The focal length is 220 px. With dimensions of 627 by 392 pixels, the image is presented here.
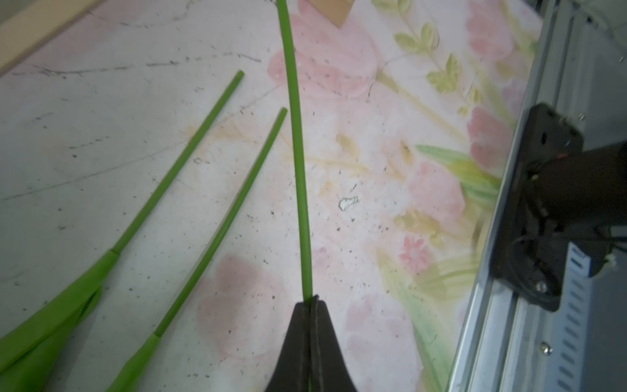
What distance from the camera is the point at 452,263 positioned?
0.631 ft

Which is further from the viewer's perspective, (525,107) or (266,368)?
(525,107)

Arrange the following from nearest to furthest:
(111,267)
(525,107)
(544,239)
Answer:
(111,267)
(544,239)
(525,107)

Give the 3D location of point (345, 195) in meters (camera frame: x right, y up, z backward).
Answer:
(0.030, -0.003, -0.179)

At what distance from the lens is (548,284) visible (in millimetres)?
196

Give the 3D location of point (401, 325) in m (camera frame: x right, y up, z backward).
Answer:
(0.072, -0.098, -0.171)

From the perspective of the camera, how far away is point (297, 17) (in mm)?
199

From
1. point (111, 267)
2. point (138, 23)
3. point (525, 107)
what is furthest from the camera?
point (525, 107)

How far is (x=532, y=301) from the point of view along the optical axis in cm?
19.5

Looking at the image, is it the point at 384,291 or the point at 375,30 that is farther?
the point at 375,30

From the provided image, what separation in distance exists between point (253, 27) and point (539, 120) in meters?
0.308

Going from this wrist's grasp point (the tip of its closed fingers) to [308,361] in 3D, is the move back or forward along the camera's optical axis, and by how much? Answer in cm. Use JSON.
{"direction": "back", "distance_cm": 2.7}

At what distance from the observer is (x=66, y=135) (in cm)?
13.8

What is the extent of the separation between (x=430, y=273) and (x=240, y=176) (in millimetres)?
171

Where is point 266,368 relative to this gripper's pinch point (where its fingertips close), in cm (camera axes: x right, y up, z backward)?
(-2.8, -5.8, -4.7)

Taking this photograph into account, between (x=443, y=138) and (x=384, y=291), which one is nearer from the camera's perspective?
(x=384, y=291)

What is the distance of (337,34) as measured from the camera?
0.676 feet

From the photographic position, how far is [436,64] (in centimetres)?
23.2

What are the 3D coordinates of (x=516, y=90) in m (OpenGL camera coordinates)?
(0.243, 0.110, -0.257)

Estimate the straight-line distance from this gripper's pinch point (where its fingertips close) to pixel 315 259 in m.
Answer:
0.068

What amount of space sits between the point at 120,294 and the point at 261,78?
168 millimetres

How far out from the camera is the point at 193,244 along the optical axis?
0.145 metres

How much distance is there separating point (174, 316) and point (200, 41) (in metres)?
0.184

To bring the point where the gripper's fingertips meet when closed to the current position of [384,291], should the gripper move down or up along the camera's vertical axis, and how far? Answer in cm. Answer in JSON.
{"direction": "down", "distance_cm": 2.3}

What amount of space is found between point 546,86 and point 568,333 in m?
0.256

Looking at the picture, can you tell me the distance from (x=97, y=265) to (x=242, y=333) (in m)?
0.092

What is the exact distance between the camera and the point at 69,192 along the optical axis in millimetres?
133
